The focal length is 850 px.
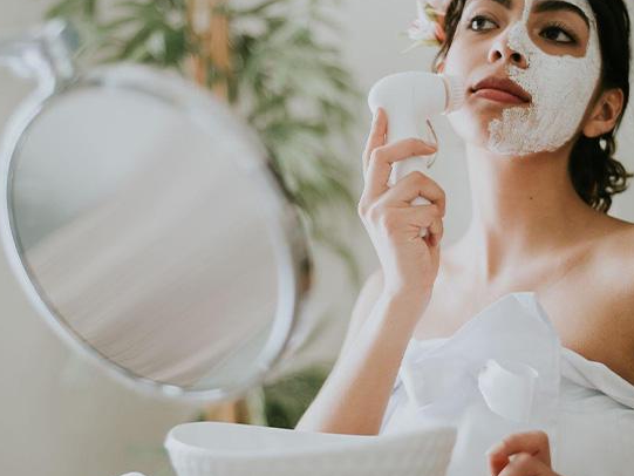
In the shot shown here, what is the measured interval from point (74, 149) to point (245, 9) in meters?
1.61

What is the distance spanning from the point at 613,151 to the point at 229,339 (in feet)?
2.68

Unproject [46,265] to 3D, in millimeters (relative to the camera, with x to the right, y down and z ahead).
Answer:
(-175, 18, 548)

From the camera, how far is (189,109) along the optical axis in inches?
19.4

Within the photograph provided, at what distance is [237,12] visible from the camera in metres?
1.87

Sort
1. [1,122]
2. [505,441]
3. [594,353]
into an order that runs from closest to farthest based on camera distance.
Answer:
[505,441] < [594,353] < [1,122]

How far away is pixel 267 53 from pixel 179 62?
0.19 m

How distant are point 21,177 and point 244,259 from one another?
17 centimetres

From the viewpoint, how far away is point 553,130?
1032 millimetres

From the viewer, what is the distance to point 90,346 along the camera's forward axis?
1.80ft

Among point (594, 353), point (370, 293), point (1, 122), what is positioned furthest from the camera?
point (1, 122)

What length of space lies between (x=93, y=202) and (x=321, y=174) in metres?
1.33

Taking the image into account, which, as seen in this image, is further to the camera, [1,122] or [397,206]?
[1,122]

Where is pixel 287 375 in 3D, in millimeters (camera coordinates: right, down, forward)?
(-64, 300, 1839)

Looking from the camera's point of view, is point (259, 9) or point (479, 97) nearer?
point (479, 97)

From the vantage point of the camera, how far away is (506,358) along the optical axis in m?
0.86

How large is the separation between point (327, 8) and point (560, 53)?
118 cm

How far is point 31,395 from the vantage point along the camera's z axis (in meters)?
1.78

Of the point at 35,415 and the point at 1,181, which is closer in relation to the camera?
the point at 1,181

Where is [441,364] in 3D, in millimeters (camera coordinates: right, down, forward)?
(130, 132, 881)

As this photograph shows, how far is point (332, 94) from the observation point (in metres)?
1.93

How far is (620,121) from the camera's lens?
44.7 inches

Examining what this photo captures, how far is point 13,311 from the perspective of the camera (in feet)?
5.71
